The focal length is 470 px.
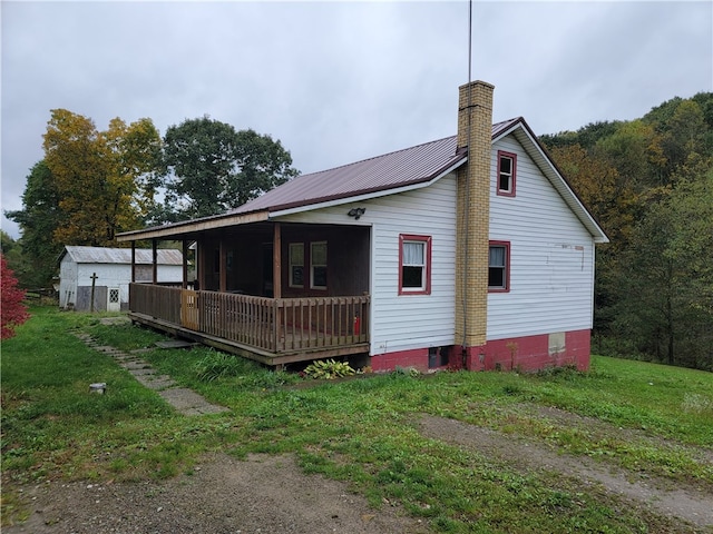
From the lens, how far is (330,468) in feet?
15.6

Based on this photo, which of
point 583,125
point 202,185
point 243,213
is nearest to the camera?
point 243,213

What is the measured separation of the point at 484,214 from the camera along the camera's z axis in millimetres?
11391

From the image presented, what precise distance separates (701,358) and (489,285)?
1874cm

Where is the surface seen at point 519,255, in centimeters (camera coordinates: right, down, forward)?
(446, -32, 1273)

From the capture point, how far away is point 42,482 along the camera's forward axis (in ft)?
14.6

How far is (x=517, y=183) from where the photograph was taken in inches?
496

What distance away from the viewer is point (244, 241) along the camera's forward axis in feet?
52.6

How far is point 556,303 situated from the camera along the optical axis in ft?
45.4

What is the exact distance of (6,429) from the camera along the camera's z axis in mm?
5793

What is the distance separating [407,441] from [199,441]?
2.48 meters

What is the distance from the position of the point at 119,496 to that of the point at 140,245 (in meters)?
35.2

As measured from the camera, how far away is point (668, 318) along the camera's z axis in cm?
2452

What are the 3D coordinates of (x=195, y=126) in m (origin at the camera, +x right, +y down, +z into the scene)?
(-12.12, -10.61, 35.03)

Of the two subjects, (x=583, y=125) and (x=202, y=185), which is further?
(x=583, y=125)

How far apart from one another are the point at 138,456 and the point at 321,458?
197 centimetres

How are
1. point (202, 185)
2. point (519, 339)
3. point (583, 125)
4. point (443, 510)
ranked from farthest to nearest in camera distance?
1. point (583, 125)
2. point (202, 185)
3. point (519, 339)
4. point (443, 510)

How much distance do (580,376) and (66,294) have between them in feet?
87.5

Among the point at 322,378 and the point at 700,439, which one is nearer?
the point at 700,439

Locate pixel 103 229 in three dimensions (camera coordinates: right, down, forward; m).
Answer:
(-17.71, -2.61, 32.53)

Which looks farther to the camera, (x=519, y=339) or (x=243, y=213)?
(x=519, y=339)

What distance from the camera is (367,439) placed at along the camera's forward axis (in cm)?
561

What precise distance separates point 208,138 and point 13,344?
25439 millimetres
